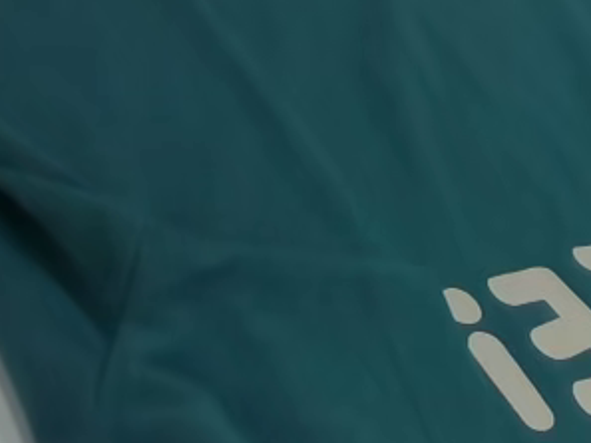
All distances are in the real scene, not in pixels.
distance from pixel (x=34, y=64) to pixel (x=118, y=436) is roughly 5.2 in
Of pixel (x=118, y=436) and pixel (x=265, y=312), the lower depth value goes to pixel (x=118, y=436).
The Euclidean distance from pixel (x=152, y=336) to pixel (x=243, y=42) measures 5.6 in.
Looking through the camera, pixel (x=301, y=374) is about 11.4 in away.
